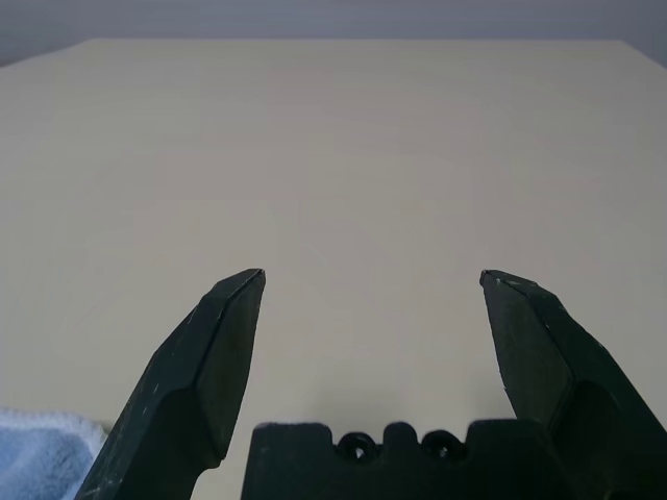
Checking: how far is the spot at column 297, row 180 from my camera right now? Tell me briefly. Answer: Maybe 36.5cm.
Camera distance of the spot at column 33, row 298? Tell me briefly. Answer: It's 24.9cm away.
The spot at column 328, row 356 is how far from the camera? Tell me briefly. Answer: Roughly 21.5cm from the viewpoint.
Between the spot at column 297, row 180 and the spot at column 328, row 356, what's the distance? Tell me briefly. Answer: Close to 19.3cm.
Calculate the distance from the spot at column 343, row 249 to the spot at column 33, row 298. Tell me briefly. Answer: Roughly 19.7cm in a straight line.
